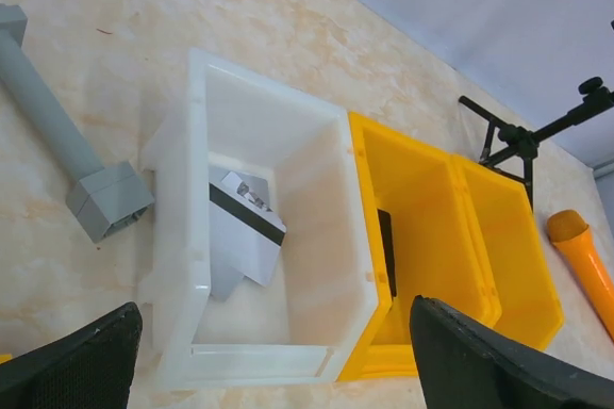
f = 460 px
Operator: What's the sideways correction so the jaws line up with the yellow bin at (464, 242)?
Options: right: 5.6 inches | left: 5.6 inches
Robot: right: 5.6 inches
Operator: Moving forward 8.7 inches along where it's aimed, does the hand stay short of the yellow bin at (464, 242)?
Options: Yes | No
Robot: No
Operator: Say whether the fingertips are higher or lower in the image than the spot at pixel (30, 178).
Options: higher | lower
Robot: lower
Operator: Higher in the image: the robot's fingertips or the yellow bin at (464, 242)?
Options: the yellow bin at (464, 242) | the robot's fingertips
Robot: the yellow bin at (464, 242)
